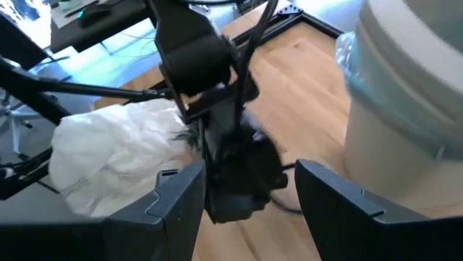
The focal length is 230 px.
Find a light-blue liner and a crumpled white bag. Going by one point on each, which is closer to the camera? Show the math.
Light-blue liner: at (347, 50), depth ≈ 27.5 cm
Crumpled white bag: at (108, 163), depth ≈ 45.0 cm
Compare the depths: 27.5 < 45.0
Answer: light-blue liner
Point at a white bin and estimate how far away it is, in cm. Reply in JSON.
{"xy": [409, 109], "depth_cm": 19.3}
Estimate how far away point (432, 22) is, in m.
0.269
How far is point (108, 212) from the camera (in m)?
0.469
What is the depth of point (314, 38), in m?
0.675
